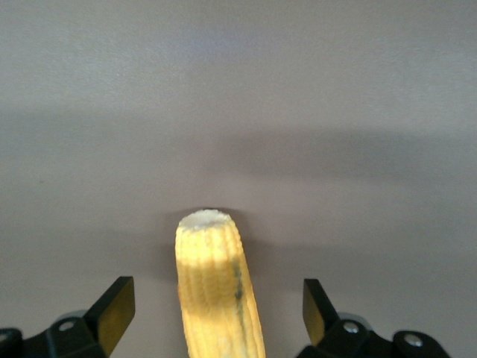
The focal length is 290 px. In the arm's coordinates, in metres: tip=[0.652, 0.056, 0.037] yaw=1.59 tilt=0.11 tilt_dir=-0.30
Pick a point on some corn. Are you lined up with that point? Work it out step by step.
Corn: pixel (215, 291)
Where the gripper would land: (221, 285)
Gap right in the picture: about -0.003 m
Gap up in the picture: about 0.001 m
Picture right, in the arm's axes = (cos(yaw), sin(yaw)) = (cos(1.59), sin(1.59)) = (-0.019, 1.000)
Picture up, in the arm's axes = (-sin(yaw), cos(yaw)) = (-1.000, -0.019)
Move = gap right * picture right + gap up * picture up = -0.003 * (-0.019, 1.000) + 0.001 * (-1.000, -0.019) = (-0.001, -0.003) m
Target = tip + move = (0.652, 0.056) + (-0.001, -0.003) = (0.651, 0.053) m
Distance to move = sqrt((-0.001)^2 + (-0.003)^2) = 0.003 m
Lined up (within 0.02 m)? 0.003 < 0.02, so yes
